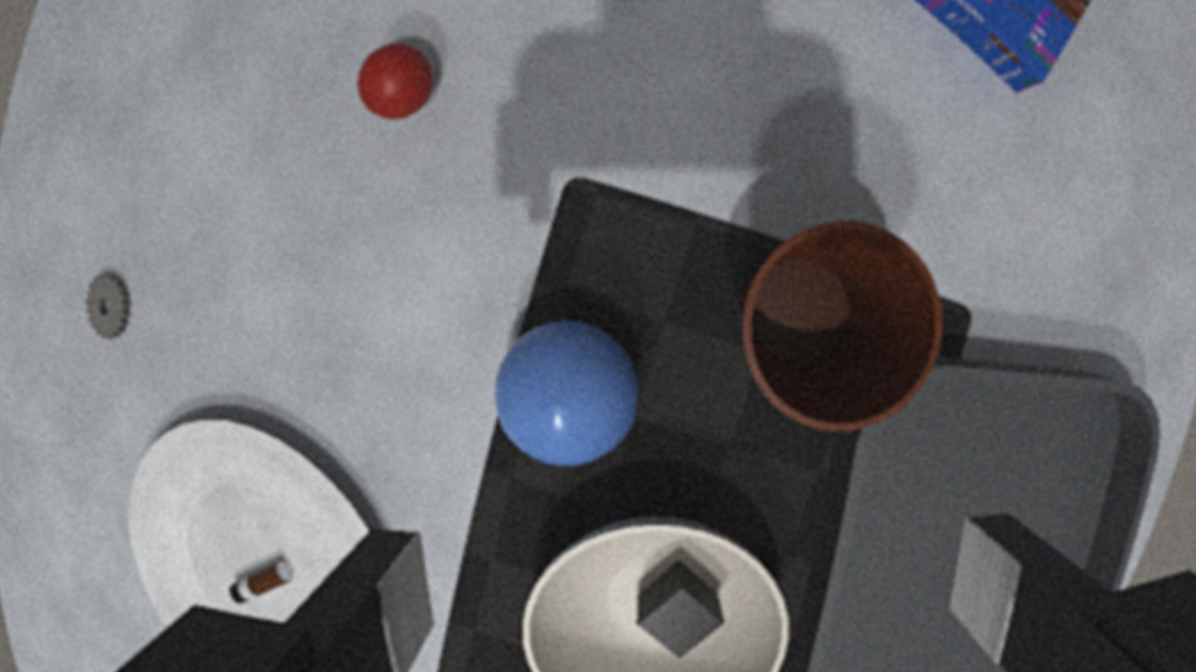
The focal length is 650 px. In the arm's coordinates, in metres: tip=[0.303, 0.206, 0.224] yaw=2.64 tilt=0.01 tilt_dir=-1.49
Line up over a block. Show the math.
Block: at (678, 609)
Where the gripper would land: (665, 372)
Error right in the picture ≈ 0.005 m
Error up in the picture ≈ -0.116 m
Picture right, in the arm's axes = (cos(yaw), sin(yaw)) = (cos(2.64), sin(2.64)) = (-0.877, 0.481)
Picture up, in the arm's axes = (-sin(yaw), cos(yaw)) = (-0.481, -0.877)
Move = error right * picture right + error up * picture up = 0.005 * (-0.877, 0.481) + (-0.116) * (-0.481, -0.877) = (0.051, 0.104) m
Target = tip + move = (0.303, 0.206) + (0.051, 0.104) = (0.354, 0.310) m
Distance to move = sqrt(0.051^2 + 0.104^2) = 0.116 m
Lined up already (within 0.02 m)? 0.116 >= 0.02, so no
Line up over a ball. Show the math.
Ball: at (565, 394)
Where the gripper would land: (665, 372)
Error right in the picture ≈ -0.043 m
Error up in the picture ≈ 0.004 m
Picture right, in the arm's axes = (cos(yaw), sin(yaw)) = (cos(2.64), sin(2.64)) = (-0.877, 0.481)
Picture up, in the arm's axes = (-sin(yaw), cos(yaw)) = (-0.481, -0.877)
Move = error right * picture right + error up * picture up = -0.043 * (-0.877, 0.481) + 0.004 * (-0.481, -0.877) = (0.036, -0.024) m
Target = tip + move = (0.303, 0.206) + (0.036, -0.024) = (0.339, 0.182) m
Distance to move = sqrt(0.036^2 + (-0.024)^2) = 0.043 m
Lined up already (within 0.02 m)? 0.043 >= 0.02, so no
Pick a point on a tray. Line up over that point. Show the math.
Tray: at (892, 611)
Where the gripper would land: (665, 372)
Error right in the picture ≈ 0.137 m
Error up in the picture ≈ -0.150 m
Picture right, in the arm's axes = (cos(yaw), sin(yaw)) = (cos(2.64), sin(2.64)) = (-0.877, 0.481)
Picture up, in the arm's axes = (-sin(yaw), cos(yaw)) = (-0.481, -0.877)
Move = error right * picture right + error up * picture up = 0.137 * (-0.877, 0.481) + (-0.150) * (-0.481, -0.877) = (-0.048, 0.197) m
Target = tip + move = (0.303, 0.206) + (-0.048, 0.197) = (0.255, 0.403) m
Distance to move = sqrt((-0.048)^2 + 0.197^2) = 0.203 m
Lined up already (within 0.02 m)? 0.203 >= 0.02, so no
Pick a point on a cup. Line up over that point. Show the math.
Cup: at (842, 325)
Where the gripper would land: (665, 372)
Error right in the picture ≈ 0.092 m
Error up in the picture ≈ 0.024 m
Picture right, in the arm's axes = (cos(yaw), sin(yaw)) = (cos(2.64), sin(2.64)) = (-0.877, 0.481)
Picture up, in the arm's axes = (-sin(yaw), cos(yaw)) = (-0.481, -0.877)
Move = error right * picture right + error up * picture up = 0.092 * (-0.877, 0.481) + 0.024 * (-0.481, -0.877) = (-0.092, 0.023) m
Target = tip + move = (0.303, 0.206) + (-0.092, 0.023) = (0.211, 0.229) m
Distance to move = sqrt((-0.092)^2 + 0.023^2) = 0.095 m
Lined up already (within 0.02 m)? 0.095 >= 0.02, so no
